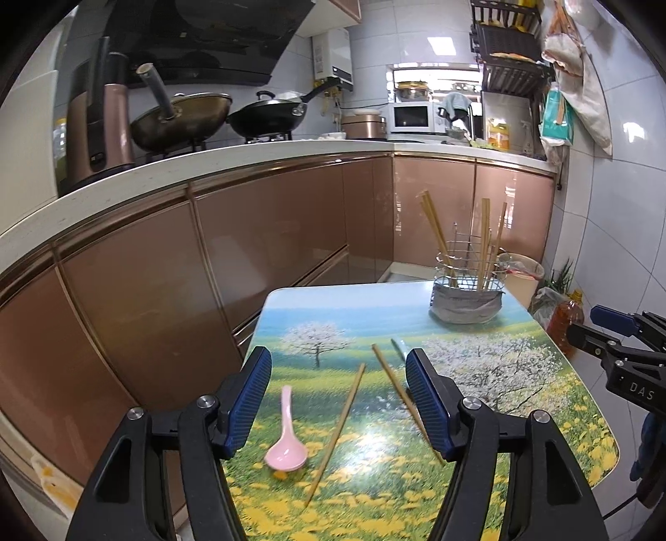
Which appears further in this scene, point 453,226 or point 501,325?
point 453,226

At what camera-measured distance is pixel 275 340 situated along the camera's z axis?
0.458 meters

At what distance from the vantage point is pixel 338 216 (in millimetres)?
855

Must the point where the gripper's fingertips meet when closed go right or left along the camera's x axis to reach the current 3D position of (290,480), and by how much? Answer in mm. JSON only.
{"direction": "left", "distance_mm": 56}

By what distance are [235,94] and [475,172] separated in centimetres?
123.6

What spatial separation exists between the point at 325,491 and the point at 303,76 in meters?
1.876

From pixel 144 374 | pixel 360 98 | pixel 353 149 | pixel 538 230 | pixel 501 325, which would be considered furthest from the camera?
pixel 360 98

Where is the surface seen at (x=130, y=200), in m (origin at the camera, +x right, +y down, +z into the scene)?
(-0.313, -0.124, 0.276)

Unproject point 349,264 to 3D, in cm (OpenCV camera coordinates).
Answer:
(4.5, -7.4, 100.5)

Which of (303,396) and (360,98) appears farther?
(360,98)

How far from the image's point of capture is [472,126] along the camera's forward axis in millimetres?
1263

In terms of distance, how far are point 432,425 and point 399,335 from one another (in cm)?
38.3

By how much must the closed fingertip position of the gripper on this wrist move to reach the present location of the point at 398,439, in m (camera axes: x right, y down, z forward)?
(0.076, 0.164, 0.146)

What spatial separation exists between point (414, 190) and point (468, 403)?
1.382 metres

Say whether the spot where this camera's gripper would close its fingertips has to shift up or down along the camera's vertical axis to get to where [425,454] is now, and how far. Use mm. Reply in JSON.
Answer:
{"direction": "down", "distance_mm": 176}

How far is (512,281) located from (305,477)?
116.8cm

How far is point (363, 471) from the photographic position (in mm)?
242

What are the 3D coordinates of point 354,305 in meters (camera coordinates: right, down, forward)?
(0.034, 0.047, 0.540)

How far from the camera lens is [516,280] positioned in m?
0.981

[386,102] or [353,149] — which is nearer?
[353,149]

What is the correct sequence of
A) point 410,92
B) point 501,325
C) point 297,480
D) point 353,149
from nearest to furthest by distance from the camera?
point 297,480 → point 501,325 → point 353,149 → point 410,92

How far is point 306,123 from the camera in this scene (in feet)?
4.585

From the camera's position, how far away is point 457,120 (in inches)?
48.18

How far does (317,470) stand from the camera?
0.246 meters

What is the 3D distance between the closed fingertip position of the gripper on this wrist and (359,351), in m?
0.307

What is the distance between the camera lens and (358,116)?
1.448m

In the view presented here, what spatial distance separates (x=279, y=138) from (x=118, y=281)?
0.828m
